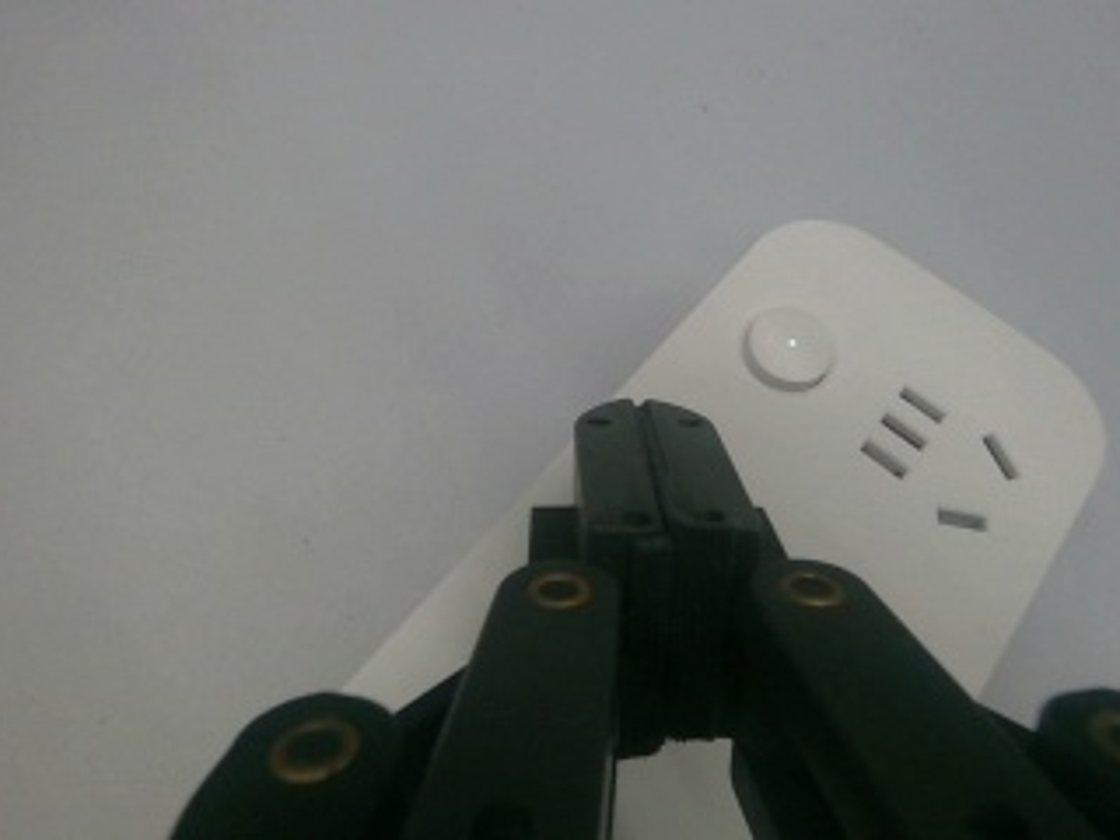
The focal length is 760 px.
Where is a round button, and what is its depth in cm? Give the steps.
Pixel: (792, 348)
Opposite edges: (747, 350), (834, 350)
Size in the image = 834 − 747 = 87 px
Physical size ≈ 1.5 cm
Distance from the camera = focal length × physical size ÷ size in the image = 760 × 1.5 ÷ 87 = 13.1 cm
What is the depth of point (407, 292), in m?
0.164
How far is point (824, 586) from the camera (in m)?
0.071
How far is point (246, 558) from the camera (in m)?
0.138
